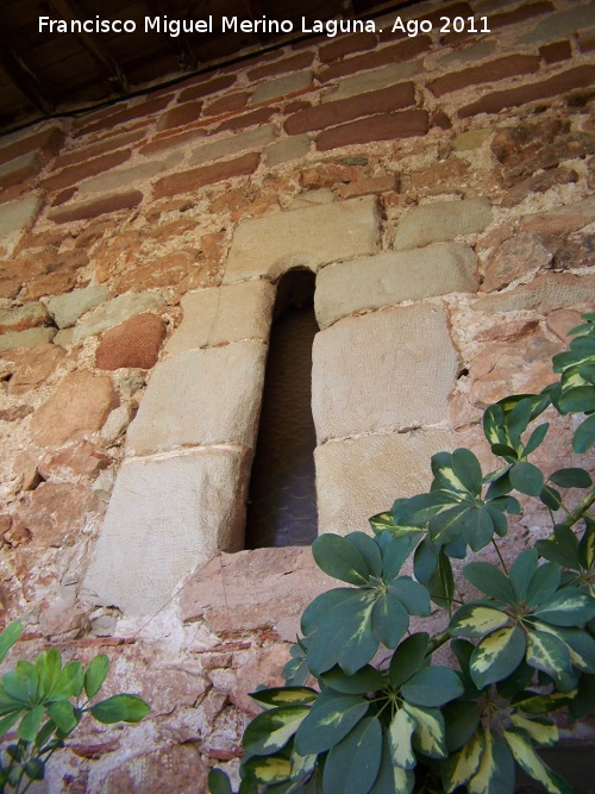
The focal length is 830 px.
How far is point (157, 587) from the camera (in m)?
1.771
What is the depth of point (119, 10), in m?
3.344
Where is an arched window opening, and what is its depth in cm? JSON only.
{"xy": [286, 425], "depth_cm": 211.7}
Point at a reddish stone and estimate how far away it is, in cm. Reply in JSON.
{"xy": [351, 108], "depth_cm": 278.6}
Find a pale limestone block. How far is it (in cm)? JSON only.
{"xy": [166, 526], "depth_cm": 185.1}
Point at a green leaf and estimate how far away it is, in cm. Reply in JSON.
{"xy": [329, 723], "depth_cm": 119.6}
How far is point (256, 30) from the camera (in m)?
3.370
